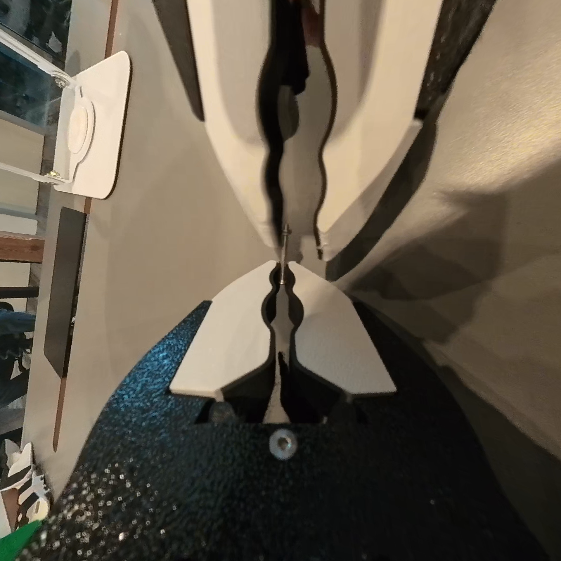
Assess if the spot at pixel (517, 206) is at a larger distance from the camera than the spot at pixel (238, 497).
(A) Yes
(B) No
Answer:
(A) Yes
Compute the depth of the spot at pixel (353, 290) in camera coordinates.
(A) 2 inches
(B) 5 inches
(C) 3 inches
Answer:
(B) 5 inches
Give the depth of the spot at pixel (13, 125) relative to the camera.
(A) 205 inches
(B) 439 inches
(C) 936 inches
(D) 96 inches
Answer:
(D) 96 inches
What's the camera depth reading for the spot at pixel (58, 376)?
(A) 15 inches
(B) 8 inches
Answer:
(A) 15 inches
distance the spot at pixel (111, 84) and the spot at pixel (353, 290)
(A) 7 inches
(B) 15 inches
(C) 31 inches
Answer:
(B) 15 inches
